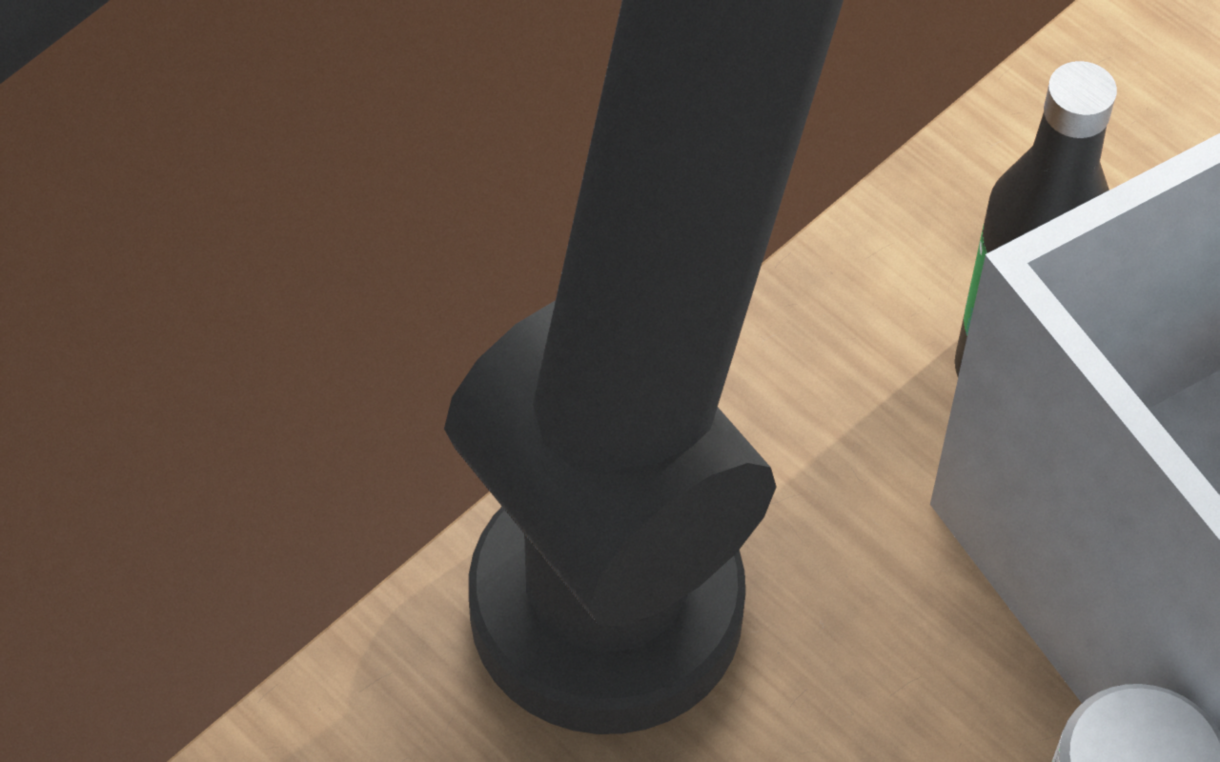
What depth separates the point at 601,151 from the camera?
1.027m

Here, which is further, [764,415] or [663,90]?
[764,415]

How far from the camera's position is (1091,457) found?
1.174m

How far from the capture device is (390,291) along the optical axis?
2435mm

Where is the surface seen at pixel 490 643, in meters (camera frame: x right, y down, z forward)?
(-0.056, 0.124, 1.283)

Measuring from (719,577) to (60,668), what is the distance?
1.072m

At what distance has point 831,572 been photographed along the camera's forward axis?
4.403ft

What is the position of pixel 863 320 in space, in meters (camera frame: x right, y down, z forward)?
(0.132, -0.032, 1.421)

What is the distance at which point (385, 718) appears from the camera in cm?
129.8

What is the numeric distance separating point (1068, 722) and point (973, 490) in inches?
6.18

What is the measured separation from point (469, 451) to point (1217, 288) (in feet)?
1.253

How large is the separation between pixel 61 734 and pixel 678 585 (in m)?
1.122

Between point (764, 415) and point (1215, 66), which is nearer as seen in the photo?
point (764, 415)

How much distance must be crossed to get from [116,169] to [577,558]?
1445mm

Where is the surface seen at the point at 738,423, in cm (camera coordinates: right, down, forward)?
(6.5, 2.2, 138.7)

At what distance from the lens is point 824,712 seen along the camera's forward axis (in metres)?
1.302

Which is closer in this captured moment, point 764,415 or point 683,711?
point 683,711

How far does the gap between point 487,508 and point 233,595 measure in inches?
37.59

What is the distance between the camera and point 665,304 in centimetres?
105.8

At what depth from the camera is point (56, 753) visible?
2.196 m

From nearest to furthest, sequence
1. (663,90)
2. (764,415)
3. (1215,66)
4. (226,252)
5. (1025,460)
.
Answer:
(663,90) < (1025,460) < (764,415) < (1215,66) < (226,252)

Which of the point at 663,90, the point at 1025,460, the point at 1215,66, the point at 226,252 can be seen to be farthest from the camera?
the point at 226,252

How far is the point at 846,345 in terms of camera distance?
1.413 meters
